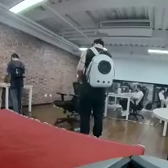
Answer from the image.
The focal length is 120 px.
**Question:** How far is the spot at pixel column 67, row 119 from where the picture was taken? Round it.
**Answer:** About 2.8 m.

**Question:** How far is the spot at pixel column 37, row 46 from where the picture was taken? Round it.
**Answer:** About 4.5 m.

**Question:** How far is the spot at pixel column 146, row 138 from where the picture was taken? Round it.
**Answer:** About 2.0 m.

